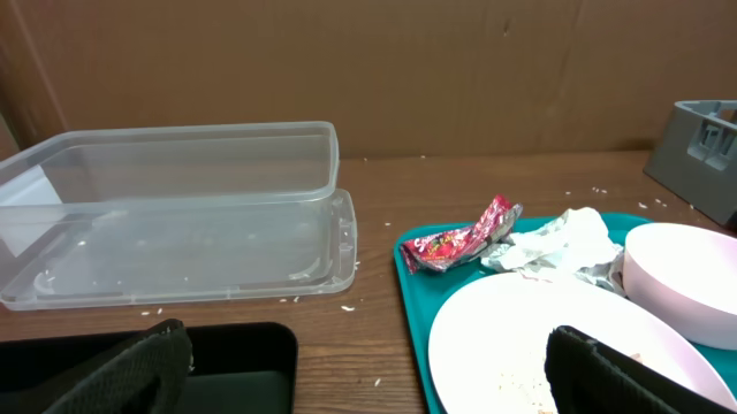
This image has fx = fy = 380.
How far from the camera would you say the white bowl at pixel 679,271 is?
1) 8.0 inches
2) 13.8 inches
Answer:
2) 13.8 inches
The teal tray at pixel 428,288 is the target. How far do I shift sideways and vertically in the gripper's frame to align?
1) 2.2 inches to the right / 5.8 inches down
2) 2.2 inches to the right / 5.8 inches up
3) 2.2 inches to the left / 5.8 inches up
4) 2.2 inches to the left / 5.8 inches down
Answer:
1) 2.2 inches to the right / 5.8 inches down
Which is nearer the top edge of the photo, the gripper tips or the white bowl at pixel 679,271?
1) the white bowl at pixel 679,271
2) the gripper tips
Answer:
1) the white bowl at pixel 679,271
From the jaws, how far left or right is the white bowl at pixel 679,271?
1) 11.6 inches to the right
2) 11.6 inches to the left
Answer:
1) 11.6 inches to the right
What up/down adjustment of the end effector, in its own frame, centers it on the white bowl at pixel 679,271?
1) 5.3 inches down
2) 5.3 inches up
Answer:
1) 5.3 inches down
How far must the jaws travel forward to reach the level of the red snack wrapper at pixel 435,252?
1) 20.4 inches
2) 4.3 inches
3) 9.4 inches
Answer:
3) 9.4 inches
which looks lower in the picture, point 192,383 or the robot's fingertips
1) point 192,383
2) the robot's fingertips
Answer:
1) point 192,383
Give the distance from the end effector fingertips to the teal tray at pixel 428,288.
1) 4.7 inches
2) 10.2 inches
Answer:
2) 10.2 inches
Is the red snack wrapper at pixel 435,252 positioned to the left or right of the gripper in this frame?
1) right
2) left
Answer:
1) right
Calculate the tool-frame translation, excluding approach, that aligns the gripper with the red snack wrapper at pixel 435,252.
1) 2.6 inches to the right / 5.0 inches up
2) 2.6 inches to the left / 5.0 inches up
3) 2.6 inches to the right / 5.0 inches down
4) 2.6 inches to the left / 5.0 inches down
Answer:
3) 2.6 inches to the right / 5.0 inches down
